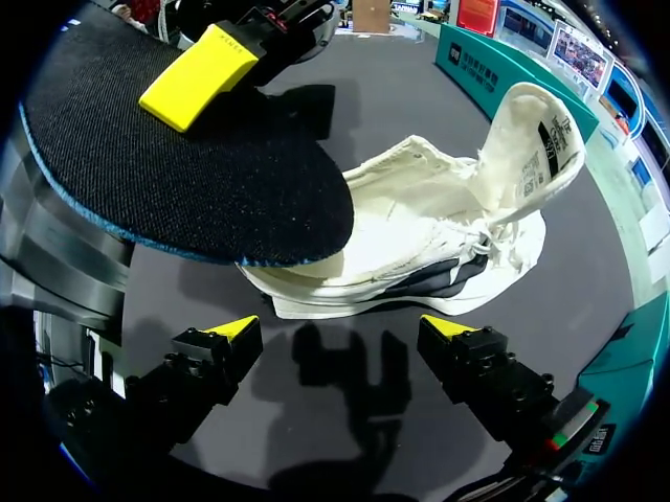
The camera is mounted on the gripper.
### Where along the depth axis is pixel (469,109), counting from the camera (centimetres)?
About 32.3 centimeters.

### How far off is pixel (426,414) from whoever took this picture (centimetres)?
Approximately 13.9 centimeters.

### Give me the depth of pixel (488,321). [centimetres]
That's 17.0 centimeters.

### Looking at this photo, what's the depth of pixel (287,261) (centimetres)?
Looks like 6.8 centimeters.

### Between pixel (227,326) and pixel (488,321), what's the distance (centimetres)?
Best guess: 21.6 centimeters.

### Given pixel (227,326) and pixel (269,343), return the one closer to the camera.
Pixel (227,326) is in front.

### what is distance of pixel (243,168) to the camera
[centimetres]
It's about 6.4 centimeters away.

### Tell me the distance between pixel (469,109) and pixel (243,168). [centimetres]
Around 45.0 centimeters, point to point.

